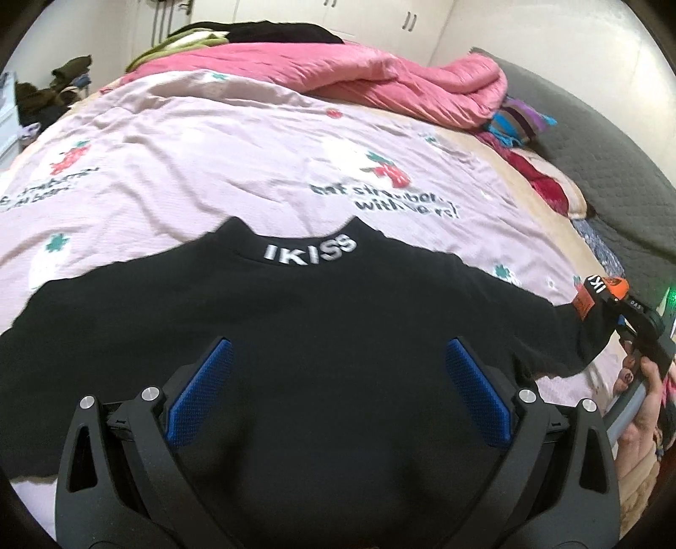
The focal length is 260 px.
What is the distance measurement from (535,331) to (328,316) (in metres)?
0.27

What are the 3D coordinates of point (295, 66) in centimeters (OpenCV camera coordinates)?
(-11.4, -54.0, 53.3)

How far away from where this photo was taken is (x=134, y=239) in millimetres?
198

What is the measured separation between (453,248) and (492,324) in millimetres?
123

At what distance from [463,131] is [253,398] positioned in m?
1.30

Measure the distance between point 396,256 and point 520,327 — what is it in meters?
0.18

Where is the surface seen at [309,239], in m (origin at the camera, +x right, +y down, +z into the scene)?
(-0.028, -0.029, 0.255)

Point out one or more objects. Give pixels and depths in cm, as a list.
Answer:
- pink bedspread (203, 160): 29.6 cm
- crumpled pink quilt (380, 71): 70.8 cm

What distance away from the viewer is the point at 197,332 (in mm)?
154

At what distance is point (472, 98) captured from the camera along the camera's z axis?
3.258ft

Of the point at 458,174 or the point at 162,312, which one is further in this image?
the point at 458,174

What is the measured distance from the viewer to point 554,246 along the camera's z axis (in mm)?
428

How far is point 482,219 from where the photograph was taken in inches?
15.56

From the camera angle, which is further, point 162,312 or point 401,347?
point 401,347

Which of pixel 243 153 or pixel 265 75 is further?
pixel 265 75

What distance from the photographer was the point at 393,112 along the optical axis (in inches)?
31.52

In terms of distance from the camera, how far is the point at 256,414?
13.4 cm

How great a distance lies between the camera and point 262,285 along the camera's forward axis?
20.3 centimetres
